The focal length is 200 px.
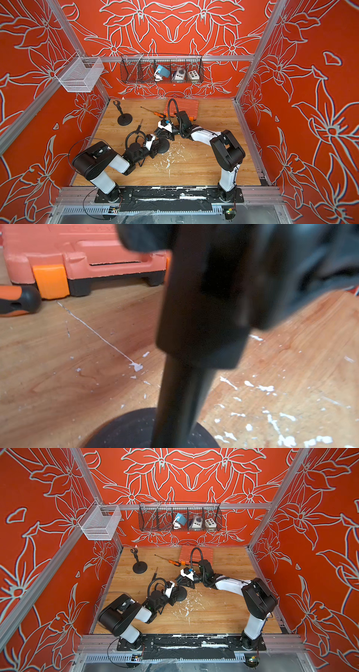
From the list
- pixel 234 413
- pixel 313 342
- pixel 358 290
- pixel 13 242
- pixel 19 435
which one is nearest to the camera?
pixel 19 435

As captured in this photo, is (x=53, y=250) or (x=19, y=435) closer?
(x=19, y=435)

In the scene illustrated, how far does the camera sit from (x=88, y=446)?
5.70 inches

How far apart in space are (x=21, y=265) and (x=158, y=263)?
0.180 metres

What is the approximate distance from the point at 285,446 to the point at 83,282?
0.973 feet

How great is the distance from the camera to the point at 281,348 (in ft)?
0.948

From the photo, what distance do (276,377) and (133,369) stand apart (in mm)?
168

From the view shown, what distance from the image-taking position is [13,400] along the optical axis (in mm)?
165

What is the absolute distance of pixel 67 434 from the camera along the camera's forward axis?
5.99 inches

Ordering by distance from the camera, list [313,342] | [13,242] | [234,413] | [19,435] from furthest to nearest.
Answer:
[313,342] → [13,242] → [234,413] → [19,435]

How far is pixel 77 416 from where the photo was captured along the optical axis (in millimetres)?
164

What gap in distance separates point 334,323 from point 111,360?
394mm

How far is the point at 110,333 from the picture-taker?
24.9 centimetres

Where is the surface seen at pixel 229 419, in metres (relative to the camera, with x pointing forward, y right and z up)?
(0.188, 0.047, -0.074)

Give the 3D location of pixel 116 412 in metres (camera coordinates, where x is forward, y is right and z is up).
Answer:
(0.173, -0.055, -0.063)

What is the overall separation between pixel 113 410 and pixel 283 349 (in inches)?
9.32

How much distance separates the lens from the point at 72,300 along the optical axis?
28.6 cm

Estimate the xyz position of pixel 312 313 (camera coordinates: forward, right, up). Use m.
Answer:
(0.391, 0.251, 0.038)

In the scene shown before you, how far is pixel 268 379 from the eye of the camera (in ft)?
0.778

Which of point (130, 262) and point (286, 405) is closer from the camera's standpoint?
point (286, 405)

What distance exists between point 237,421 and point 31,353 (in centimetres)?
21.7

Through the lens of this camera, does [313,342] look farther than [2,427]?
Yes

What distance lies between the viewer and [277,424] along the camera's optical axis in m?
0.193
